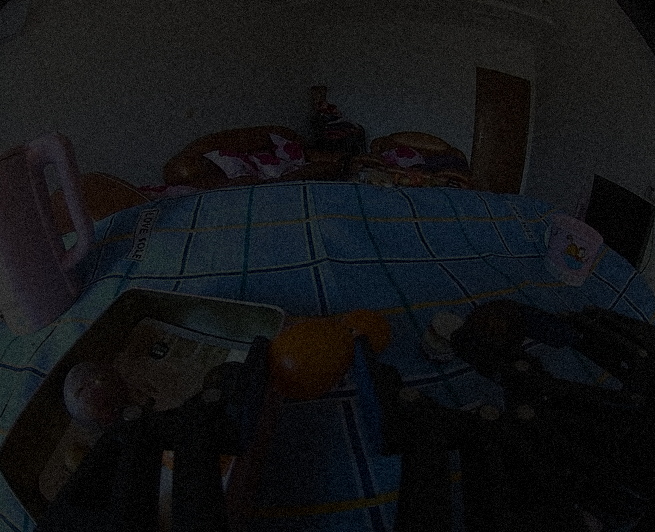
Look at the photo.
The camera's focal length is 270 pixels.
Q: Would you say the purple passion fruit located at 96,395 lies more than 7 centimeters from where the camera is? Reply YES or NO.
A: YES
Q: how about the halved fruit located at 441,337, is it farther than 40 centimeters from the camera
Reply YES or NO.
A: NO
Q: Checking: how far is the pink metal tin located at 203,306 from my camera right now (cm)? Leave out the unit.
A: 18.7
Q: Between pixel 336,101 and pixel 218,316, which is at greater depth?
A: pixel 336,101
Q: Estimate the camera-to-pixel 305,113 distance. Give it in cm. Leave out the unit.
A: 382.3
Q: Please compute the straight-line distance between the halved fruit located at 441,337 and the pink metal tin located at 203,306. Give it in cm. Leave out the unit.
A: 17.8
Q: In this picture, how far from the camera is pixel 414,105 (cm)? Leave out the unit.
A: 342.6
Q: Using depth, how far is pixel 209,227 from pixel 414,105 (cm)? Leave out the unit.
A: 415.7
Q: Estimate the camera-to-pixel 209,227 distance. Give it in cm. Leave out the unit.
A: 33.4
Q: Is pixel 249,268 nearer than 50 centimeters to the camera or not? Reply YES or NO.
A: YES
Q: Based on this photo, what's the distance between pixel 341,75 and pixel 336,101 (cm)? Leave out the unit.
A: 47.7
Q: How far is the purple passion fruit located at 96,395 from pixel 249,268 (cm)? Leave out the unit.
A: 21.2
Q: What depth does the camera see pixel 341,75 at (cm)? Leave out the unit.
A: 359.5
